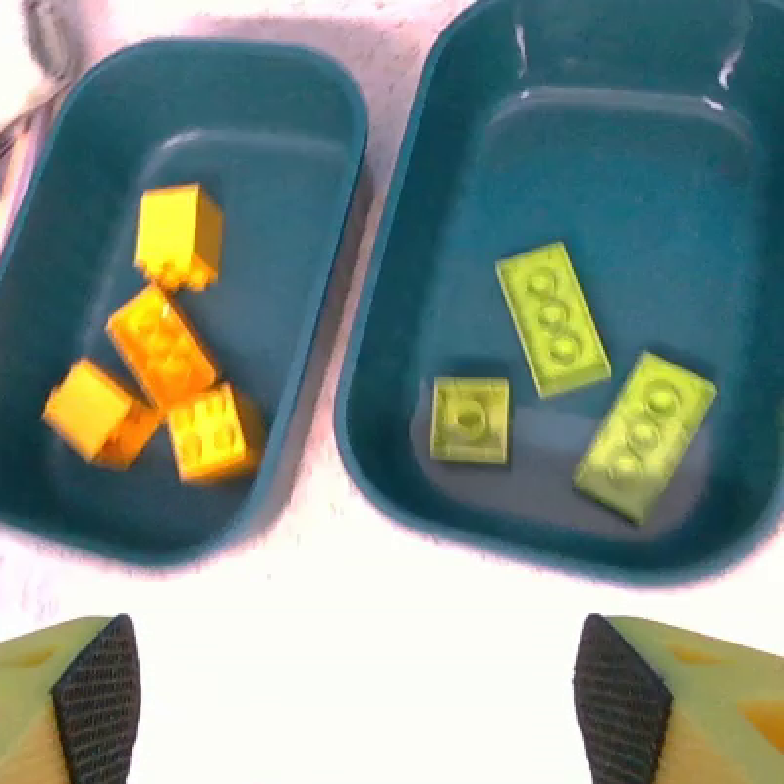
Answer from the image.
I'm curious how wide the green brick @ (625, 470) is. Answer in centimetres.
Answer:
3.4 cm.
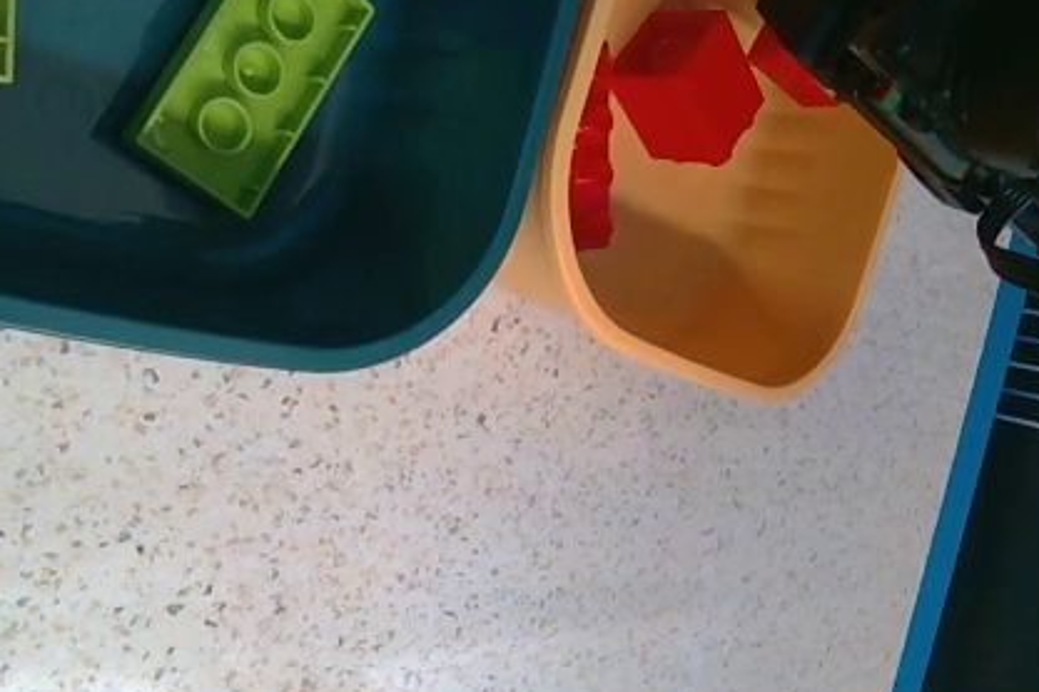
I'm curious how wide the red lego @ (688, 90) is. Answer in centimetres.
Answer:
4.3 cm.
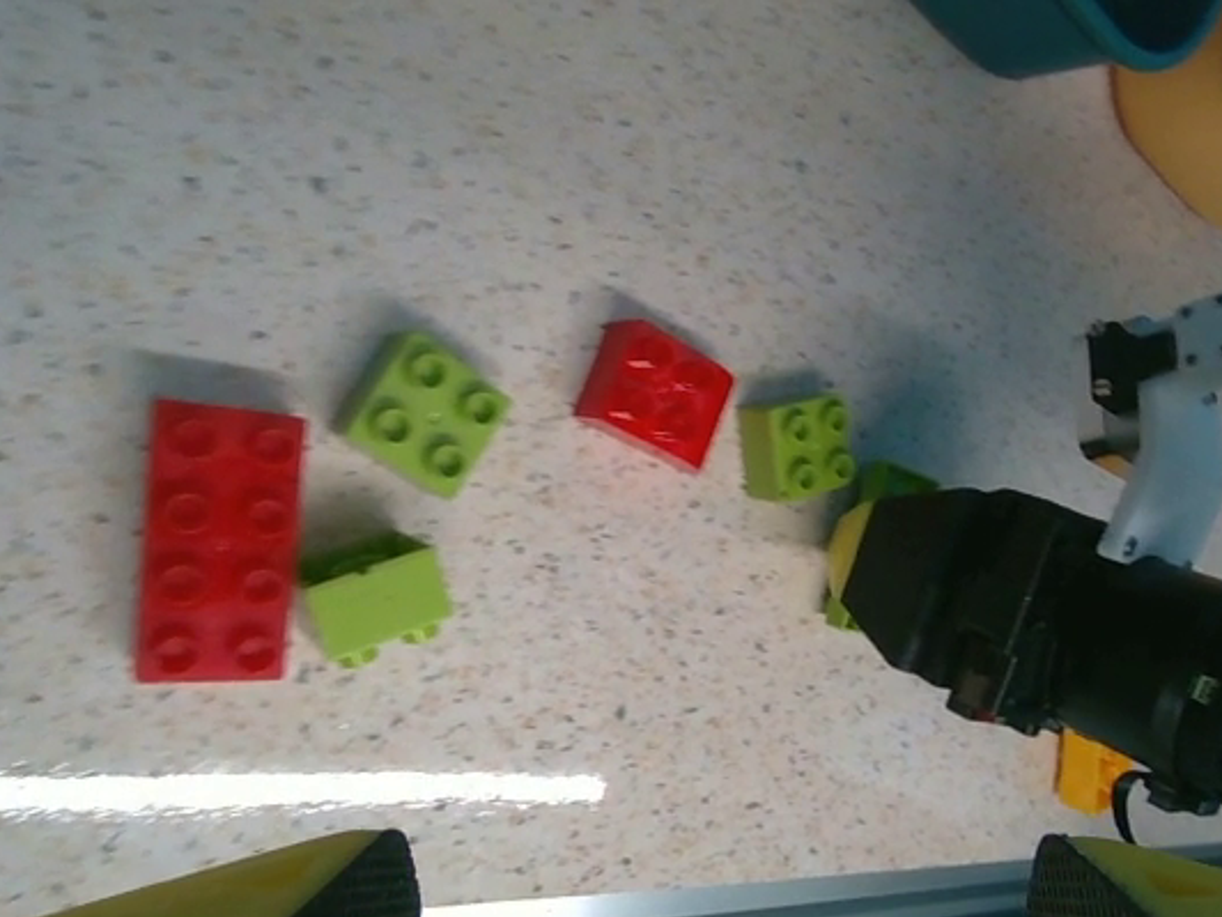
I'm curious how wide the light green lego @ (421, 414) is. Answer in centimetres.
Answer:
3.3 cm.
